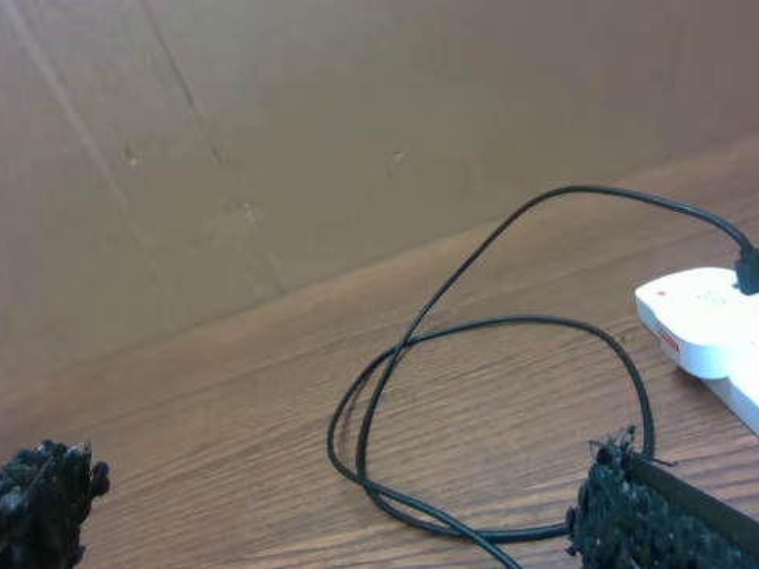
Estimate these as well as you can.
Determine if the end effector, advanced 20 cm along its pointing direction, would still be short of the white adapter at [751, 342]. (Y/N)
N
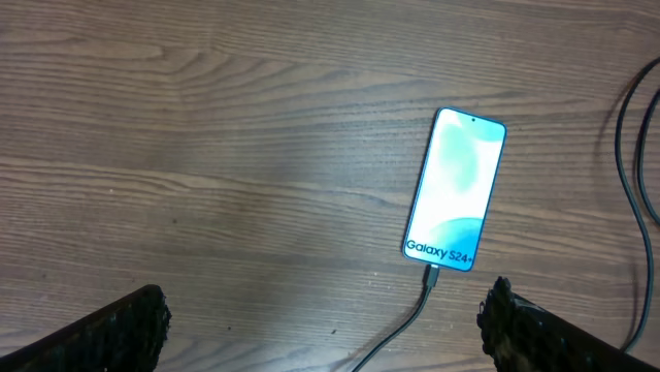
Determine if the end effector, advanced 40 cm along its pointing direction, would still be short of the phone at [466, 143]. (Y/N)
N
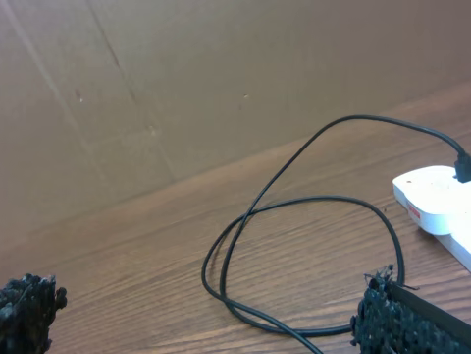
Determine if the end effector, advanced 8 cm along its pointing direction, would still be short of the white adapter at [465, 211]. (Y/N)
Y
